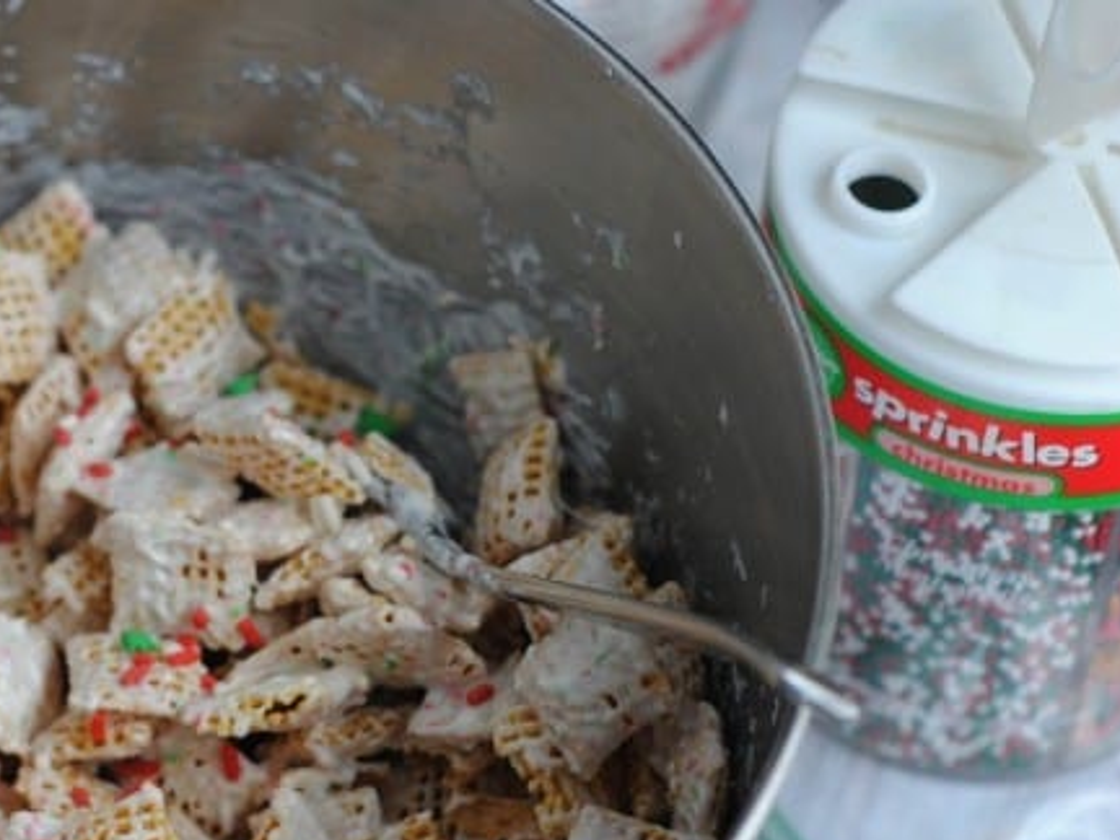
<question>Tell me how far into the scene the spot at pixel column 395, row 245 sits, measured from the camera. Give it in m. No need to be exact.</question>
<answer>Approximately 0.97 m</answer>
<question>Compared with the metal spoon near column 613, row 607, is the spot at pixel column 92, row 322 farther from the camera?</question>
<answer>Yes</answer>
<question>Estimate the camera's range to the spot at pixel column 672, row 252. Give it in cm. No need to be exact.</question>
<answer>Approximately 88 cm</answer>
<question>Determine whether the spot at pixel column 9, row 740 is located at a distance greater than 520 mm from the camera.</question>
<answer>Yes</answer>
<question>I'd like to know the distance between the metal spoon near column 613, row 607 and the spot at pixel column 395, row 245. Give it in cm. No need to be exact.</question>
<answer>Approximately 17 cm</answer>
